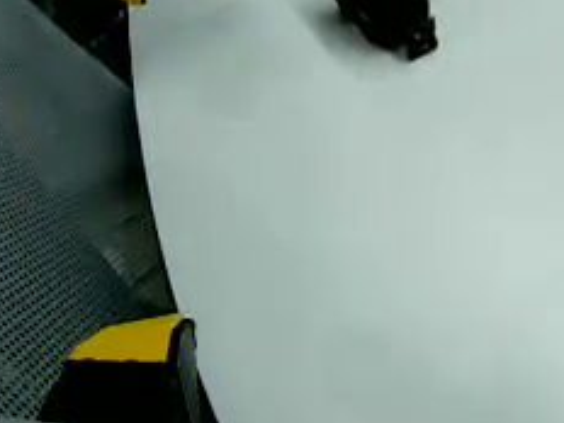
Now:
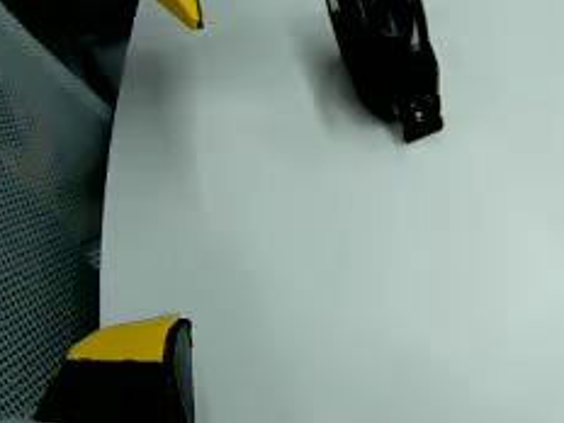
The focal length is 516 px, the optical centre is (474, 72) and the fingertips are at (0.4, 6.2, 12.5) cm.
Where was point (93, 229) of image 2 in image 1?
[126, 192]
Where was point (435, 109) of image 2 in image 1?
[430, 30]
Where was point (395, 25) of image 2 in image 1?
out of view
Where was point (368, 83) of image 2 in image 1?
[371, 19]
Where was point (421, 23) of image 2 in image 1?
out of view
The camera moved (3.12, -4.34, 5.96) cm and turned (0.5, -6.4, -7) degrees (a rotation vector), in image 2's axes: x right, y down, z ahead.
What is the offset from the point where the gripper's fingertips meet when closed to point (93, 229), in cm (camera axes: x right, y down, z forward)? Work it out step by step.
Match in image 1: (126, 192)
Lens distortion: too large to triangulate
Depth by eye ≈ 24.4 cm
Right of the camera ≈ -23.5 cm
Down from the camera ≈ 9.7 cm
From the fingertips = (right, down, depth) − fingertips = (-23.5, 9.7, 24.4) − (0.4, 6.2, 12.5) = (-23.9, 3.5, 11.9) cm
If I closed now, would that point be between the fingertips? no
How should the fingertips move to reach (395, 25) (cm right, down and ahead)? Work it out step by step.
Match in image 1: out of view, so can't triangulate
Depth by eye ≈ 26.3 cm
Right of the camera = (x − centre x) × depth / focal length = (395 − 474) × 26.3 / 516 = -4.0 cm
Down from the camera = (y − centre y) × depth / focal length = (25 − 72) × 26.3 / 516 = -2.4 cm
From the fingertips = (right, down, depth) − fingertips = (-4.0, -2.4, 26.3) − (0.4, 6.2, 12.5) = (-4.4, -8.6, 13.8) cm
If I closed now, would that point be between the fingertips? no
